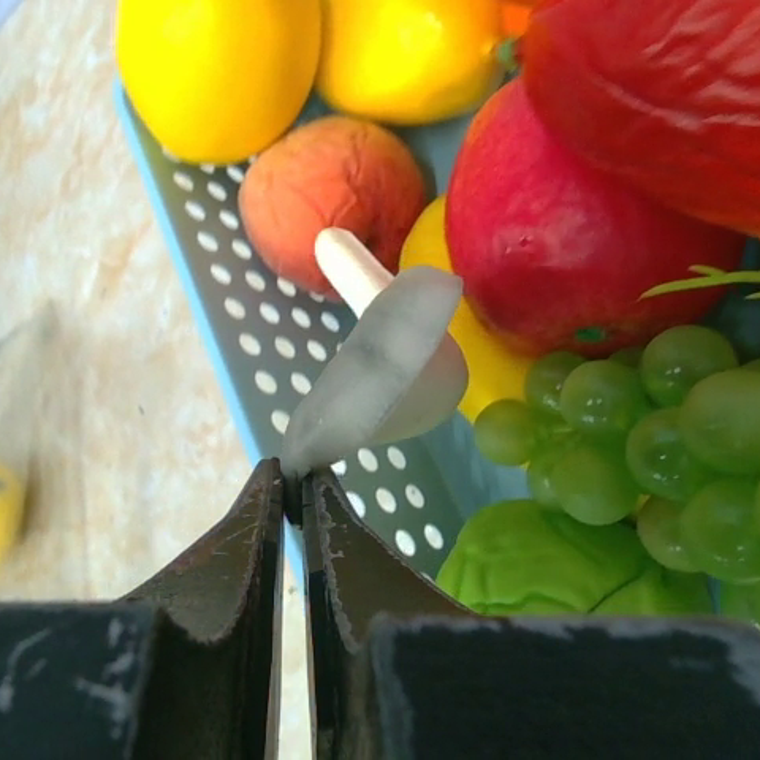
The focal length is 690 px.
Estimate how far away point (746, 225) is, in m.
0.115
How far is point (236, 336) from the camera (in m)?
0.222
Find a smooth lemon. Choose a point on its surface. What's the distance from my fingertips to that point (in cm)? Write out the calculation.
Where the fingertips would meet: pixel (297, 479), depth ≈ 14.9 cm
Smooth lemon: pixel (219, 56), depth ≈ 20.3 cm
Forward = object depth - fingertip depth = 20.3 - 14.9 = 5.4 cm
Right of the fingertips ≈ -2.5 cm
Down from the fingertips ≈ -11.8 cm
Distance = √(forward² + right² + down²) = √(5.4² + (-2.5)² + (-11.8)²) = 13.2 cm
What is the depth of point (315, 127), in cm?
22.8
